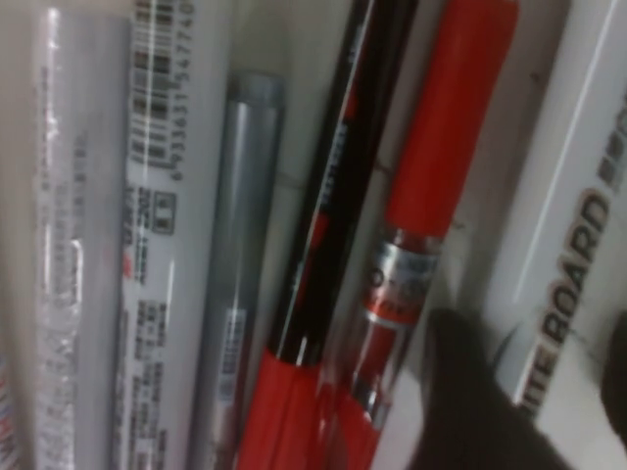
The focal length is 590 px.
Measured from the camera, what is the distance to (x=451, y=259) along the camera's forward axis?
0.116 m

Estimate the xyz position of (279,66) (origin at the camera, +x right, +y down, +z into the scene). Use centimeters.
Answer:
(-0.5, -3.2, 10.7)

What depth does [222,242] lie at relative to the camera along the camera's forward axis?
0.108 m

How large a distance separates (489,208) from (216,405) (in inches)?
2.60

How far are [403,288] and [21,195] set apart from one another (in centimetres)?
7.5

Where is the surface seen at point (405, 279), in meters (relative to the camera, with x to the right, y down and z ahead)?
(0.017, 0.007, 0.103)

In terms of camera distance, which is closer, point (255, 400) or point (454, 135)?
point (454, 135)

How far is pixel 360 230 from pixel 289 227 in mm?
14

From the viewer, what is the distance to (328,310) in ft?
0.368

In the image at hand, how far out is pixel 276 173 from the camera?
0.363ft

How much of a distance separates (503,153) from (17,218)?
0.094 meters

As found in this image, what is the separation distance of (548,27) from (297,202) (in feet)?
0.176

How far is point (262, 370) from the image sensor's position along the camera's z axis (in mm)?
118

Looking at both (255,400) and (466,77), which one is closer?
(466,77)

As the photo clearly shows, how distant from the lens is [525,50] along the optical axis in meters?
0.105

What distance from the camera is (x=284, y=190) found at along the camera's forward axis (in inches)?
4.43

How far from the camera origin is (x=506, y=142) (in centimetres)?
11.0

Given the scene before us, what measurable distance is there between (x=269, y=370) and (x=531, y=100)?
0.231ft

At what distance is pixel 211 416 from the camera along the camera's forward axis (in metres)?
0.119

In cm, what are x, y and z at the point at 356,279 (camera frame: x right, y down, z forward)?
(1.0, 0.7, 11.5)
